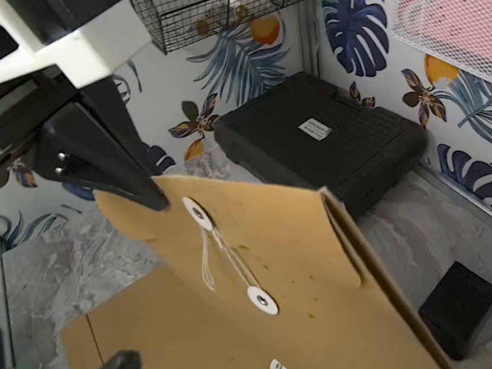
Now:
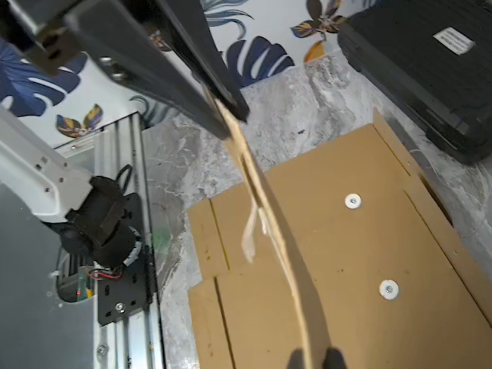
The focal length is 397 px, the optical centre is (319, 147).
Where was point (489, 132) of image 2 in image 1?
[351, 203]
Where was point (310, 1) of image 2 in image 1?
[186, 104]
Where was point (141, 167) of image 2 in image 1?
[1, 294]
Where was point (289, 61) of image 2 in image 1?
[169, 161]
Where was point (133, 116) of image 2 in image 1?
out of view
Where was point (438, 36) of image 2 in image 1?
[302, 127]
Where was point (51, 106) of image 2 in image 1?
out of view
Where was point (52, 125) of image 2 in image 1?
out of view
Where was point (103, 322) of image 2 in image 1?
out of view
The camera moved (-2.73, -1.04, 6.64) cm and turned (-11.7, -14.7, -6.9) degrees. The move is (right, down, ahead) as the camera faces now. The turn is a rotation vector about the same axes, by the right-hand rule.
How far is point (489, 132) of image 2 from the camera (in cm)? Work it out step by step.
In image 1: (351, 203)
Lens distortion: small
Without the rotation = (351, 203) rotated by (11.7, 14.7, 6.9) degrees = (455, 132)
Shift in x = 455 - 489 = -34 px
Pixels from centre = 455 - 319 = 136 px
Depth = (focal length × move right - pixels from centre × move ahead) / shift = (397 × (-2.73) - 136 × 6.64) / (-34) = (-1083.81 - 903.04) / (-34) = -1986.85 / (-34) = 58.4 cm
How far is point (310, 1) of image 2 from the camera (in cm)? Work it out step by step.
In image 1: (186, 104)
Lens distortion: small, but non-square pixels can throw off triangulation
Depth ≈ 81.6 cm
